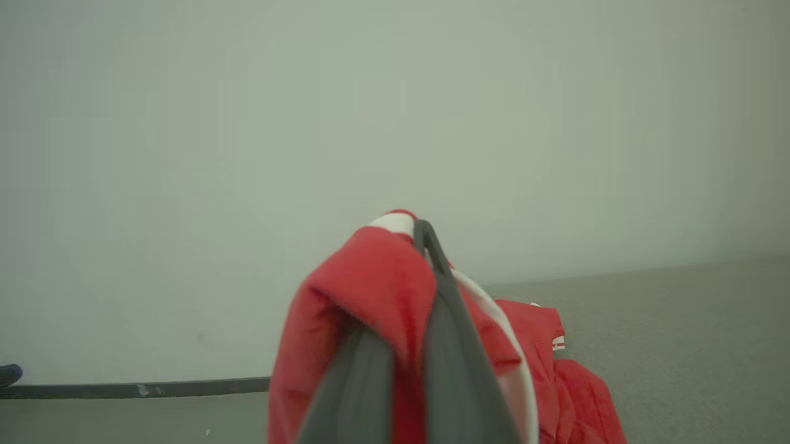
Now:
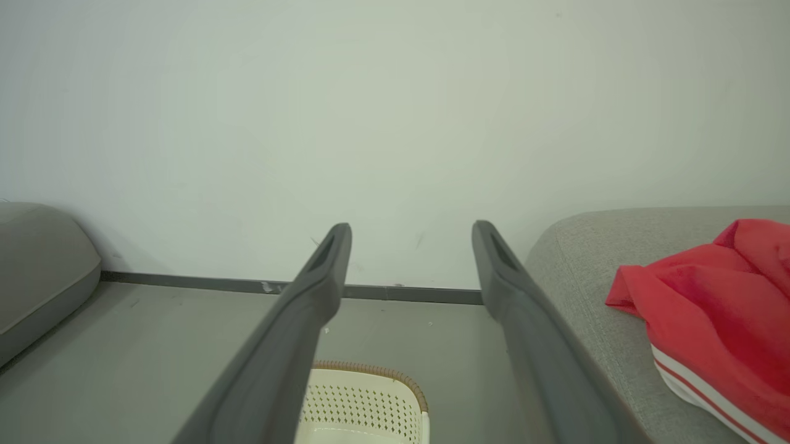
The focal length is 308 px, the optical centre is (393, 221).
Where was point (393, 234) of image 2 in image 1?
[278, 321]
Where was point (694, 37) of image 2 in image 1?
[485, 163]
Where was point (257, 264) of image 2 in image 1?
[133, 364]
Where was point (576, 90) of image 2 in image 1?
[413, 198]
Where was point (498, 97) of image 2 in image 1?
[356, 202]
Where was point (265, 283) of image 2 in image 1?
[141, 386]
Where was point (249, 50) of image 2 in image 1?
[136, 159]
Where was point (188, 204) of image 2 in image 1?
[57, 302]
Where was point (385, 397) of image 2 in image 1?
out of view
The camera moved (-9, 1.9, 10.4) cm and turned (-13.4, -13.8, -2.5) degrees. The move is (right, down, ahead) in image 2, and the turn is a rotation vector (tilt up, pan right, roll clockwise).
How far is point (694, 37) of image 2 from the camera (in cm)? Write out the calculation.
Match in image 1: (485, 163)
Lens distortion: too large to triangulate
Depth ≈ 38.5 cm
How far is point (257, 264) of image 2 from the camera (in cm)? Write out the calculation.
Match in image 1: (133, 364)
Lens distortion: too large to triangulate
Depth ≈ 82.3 cm
